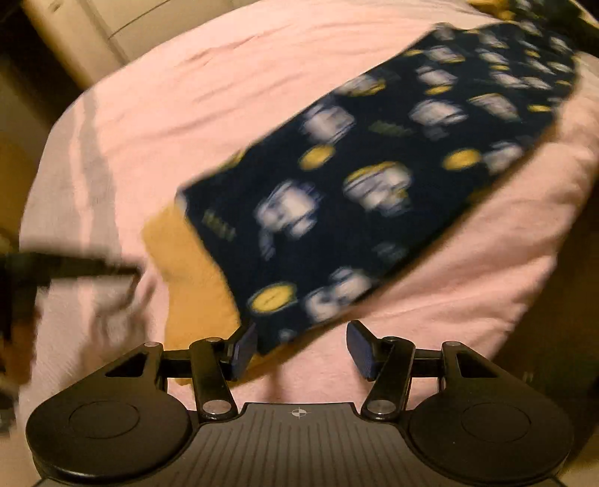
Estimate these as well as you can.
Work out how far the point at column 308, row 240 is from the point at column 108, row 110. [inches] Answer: about 32.0in
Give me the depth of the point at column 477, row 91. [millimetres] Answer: about 265mm
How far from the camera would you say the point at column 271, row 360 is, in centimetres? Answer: about 21.6cm
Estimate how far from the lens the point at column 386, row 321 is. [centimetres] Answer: about 19.9cm
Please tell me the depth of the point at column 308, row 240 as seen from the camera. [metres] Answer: about 0.226m
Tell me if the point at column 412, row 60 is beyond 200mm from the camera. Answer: yes
